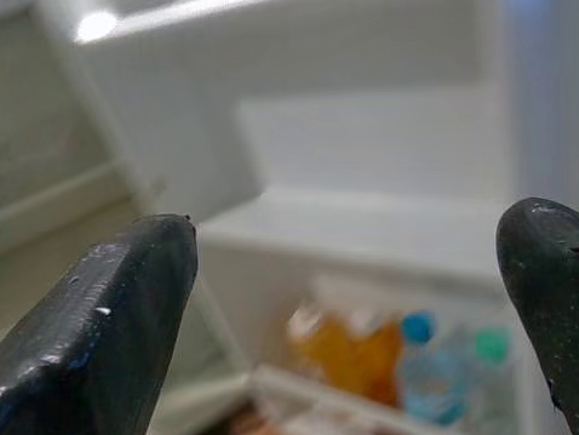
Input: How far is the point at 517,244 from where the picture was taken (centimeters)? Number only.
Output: 9.2
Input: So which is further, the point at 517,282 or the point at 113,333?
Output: point at 517,282
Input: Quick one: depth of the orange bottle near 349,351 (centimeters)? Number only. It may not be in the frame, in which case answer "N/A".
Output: 55.8
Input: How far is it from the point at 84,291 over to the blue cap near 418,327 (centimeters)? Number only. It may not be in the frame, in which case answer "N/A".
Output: 44.4
